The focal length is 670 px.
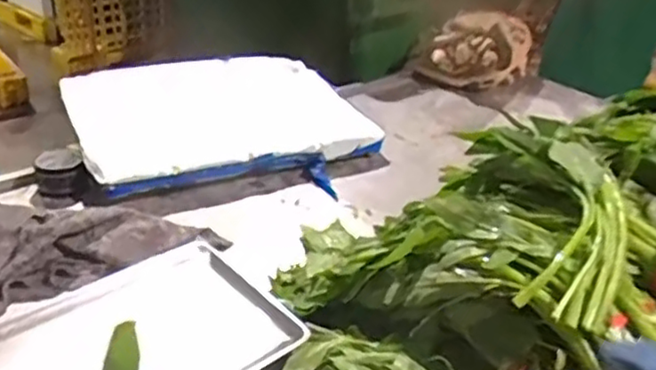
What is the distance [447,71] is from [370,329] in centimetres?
122.7

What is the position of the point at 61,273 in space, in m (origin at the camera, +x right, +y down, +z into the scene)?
(-0.420, 0.140, 1.062)

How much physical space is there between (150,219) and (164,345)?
34.0 cm

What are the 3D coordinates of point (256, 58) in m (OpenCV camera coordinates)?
(-0.183, -0.324, 1.721)

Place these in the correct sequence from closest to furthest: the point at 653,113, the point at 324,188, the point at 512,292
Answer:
1. the point at 512,292
2. the point at 653,113
3. the point at 324,188

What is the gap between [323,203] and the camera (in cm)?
129.0

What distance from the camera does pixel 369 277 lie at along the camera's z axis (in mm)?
836

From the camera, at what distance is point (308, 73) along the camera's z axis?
66.62 inches

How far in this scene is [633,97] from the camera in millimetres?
1064

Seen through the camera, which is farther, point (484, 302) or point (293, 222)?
point (293, 222)

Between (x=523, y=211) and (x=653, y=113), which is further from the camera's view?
(x=653, y=113)

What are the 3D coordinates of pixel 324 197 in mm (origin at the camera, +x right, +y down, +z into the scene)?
(-8, 23, 1313)

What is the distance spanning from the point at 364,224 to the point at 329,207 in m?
0.07

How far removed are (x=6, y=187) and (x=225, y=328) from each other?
0.68 m

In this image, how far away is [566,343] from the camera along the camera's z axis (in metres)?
0.72

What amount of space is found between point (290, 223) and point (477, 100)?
85.7 centimetres

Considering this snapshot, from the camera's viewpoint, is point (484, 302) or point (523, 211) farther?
point (523, 211)

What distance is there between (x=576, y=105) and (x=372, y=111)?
67.0 centimetres

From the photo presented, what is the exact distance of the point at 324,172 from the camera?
1.38 m

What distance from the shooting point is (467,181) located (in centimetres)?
102.1

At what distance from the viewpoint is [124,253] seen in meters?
1.10

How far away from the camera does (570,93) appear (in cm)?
192.6

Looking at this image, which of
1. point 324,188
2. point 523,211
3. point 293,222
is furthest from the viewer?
point 324,188
